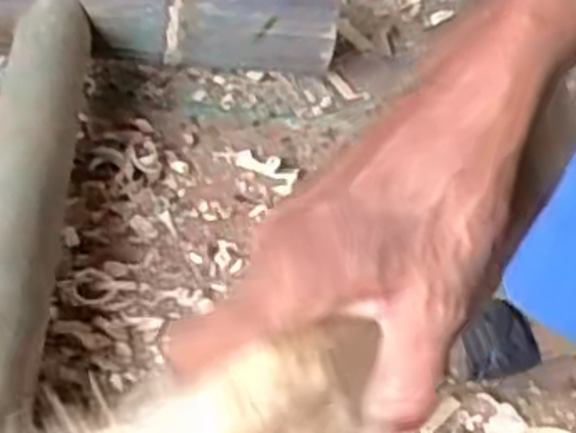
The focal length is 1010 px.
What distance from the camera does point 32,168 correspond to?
0.639 meters

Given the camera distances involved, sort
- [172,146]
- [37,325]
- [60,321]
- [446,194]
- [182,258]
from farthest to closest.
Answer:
[172,146] → [182,258] → [60,321] → [37,325] → [446,194]

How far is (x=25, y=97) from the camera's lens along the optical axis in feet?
2.196

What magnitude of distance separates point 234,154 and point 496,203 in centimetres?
41.7

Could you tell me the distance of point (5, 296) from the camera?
54.8 centimetres

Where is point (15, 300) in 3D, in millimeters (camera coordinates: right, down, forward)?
(-153, 47, 551)

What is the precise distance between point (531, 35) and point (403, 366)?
12.3 centimetres

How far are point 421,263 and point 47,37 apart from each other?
0.443 metres

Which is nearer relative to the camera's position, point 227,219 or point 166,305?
point 166,305

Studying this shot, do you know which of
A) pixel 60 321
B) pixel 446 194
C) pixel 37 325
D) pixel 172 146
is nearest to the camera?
pixel 446 194

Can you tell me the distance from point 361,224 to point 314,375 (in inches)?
2.20

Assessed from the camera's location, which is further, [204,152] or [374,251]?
[204,152]

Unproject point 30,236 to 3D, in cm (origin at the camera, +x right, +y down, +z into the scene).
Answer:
(-15.5, 1.2, 59.7)

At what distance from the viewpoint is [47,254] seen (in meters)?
0.597

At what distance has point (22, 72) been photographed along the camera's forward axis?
0.682 metres

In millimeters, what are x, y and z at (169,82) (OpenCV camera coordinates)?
(-98, -111, 834)

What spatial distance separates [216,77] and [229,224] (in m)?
0.176

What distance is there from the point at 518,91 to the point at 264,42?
1.503 ft

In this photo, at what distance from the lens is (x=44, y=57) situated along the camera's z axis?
70.5 cm

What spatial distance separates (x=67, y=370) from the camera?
1.939 feet

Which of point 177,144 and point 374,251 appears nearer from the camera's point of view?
point 374,251

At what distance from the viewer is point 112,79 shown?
825 mm

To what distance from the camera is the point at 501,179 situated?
364 mm
